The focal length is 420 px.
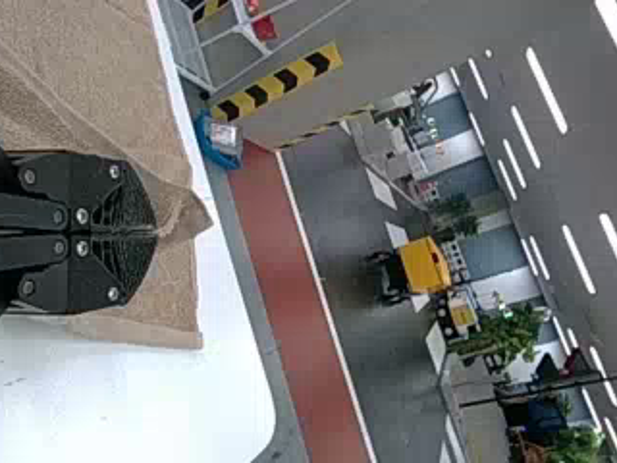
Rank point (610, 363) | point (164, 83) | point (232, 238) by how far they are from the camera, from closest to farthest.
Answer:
point (164, 83) → point (232, 238) → point (610, 363)

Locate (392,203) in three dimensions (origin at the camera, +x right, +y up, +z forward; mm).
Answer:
(1603, 538, 8098)

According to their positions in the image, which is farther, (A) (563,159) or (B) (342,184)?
(A) (563,159)

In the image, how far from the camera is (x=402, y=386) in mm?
4178

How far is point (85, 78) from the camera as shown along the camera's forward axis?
0.364 m

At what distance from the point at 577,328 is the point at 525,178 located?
12.209 feet

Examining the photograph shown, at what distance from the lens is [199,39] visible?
7.925 feet

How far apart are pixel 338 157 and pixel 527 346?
535.8 centimetres

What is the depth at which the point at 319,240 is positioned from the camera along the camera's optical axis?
3417 mm

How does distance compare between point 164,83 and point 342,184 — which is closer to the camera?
point 164,83

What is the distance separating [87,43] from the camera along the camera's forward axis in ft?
1.248

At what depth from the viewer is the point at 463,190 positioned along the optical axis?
14059mm

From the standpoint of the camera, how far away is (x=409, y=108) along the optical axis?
34.210 ft

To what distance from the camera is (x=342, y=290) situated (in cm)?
352.9

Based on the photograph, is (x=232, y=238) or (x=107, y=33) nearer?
(x=107, y=33)

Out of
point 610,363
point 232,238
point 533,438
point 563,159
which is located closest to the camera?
point 232,238

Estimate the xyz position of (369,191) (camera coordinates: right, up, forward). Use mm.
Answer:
(914, 600, 6379)

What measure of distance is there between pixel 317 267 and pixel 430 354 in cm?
394.7

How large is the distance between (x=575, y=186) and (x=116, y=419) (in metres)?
7.035

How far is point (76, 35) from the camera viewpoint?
0.369 m

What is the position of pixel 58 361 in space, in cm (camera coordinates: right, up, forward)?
(-16.2, -8.4, 26.4)

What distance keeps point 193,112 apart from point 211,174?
0.356 m

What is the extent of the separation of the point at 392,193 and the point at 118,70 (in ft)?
28.042
